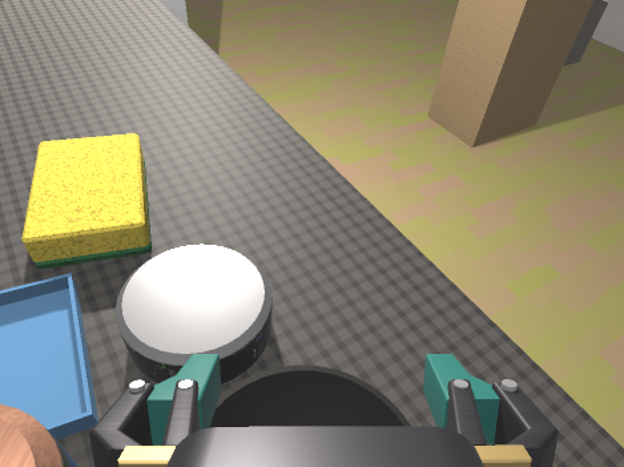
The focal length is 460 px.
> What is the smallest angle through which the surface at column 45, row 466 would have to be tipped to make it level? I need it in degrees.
45
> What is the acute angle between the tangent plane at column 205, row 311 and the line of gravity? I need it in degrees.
90
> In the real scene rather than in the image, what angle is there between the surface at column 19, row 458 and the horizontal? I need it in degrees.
0
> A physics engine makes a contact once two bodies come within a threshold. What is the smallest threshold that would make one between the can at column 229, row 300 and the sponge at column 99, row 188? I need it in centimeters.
3.4
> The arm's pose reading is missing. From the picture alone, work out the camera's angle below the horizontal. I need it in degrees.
44
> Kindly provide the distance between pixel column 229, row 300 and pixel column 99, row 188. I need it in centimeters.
14.3
